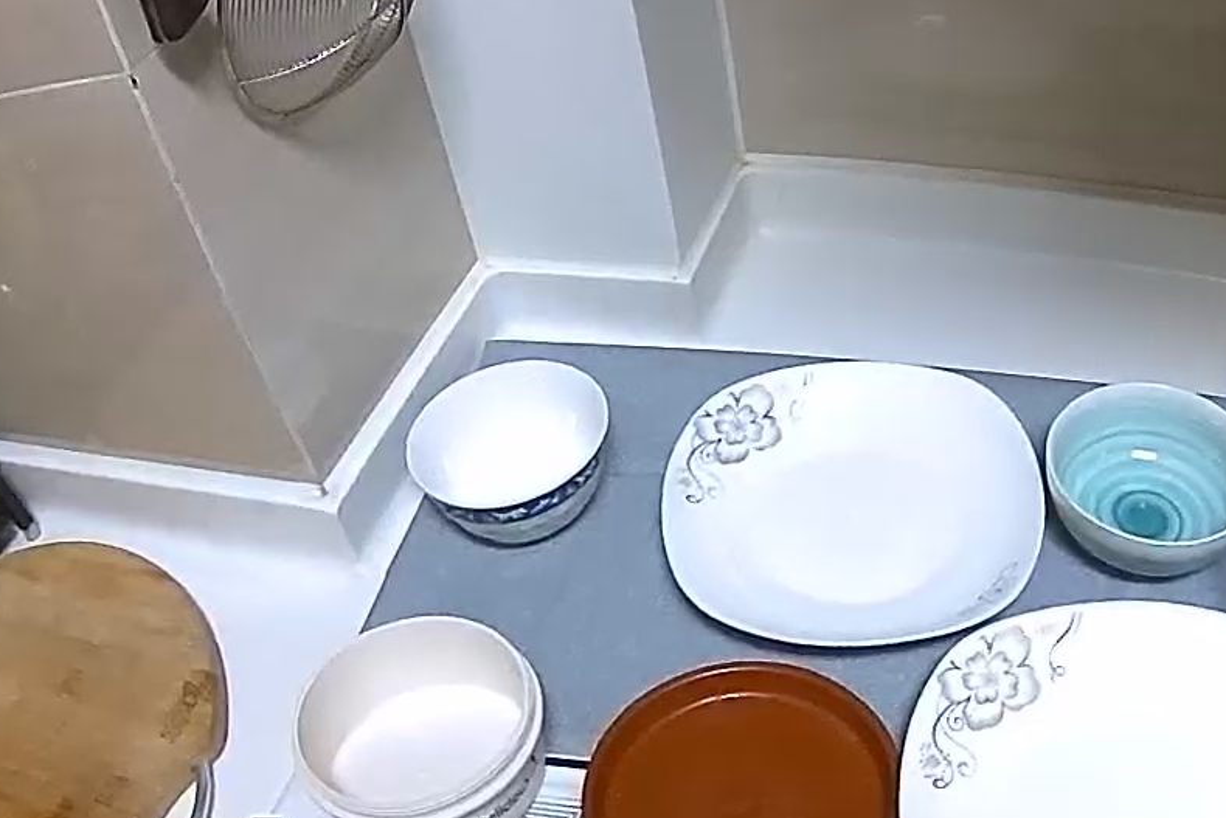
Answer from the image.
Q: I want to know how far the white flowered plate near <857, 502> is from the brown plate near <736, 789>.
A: 191 millimeters
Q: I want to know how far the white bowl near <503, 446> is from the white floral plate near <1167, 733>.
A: 389 millimeters
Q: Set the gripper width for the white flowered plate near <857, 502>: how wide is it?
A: 207 millimeters
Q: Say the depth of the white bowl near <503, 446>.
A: 655 millimeters
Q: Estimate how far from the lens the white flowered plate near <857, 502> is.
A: 646 millimeters
